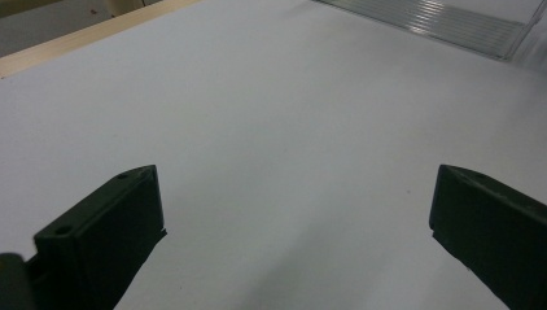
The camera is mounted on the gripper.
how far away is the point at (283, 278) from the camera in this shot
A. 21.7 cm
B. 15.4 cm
B
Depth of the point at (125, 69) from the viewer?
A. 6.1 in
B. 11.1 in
B
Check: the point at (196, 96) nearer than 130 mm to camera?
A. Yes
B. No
B
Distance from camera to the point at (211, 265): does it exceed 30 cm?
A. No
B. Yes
A
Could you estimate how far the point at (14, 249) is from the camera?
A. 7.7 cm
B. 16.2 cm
B
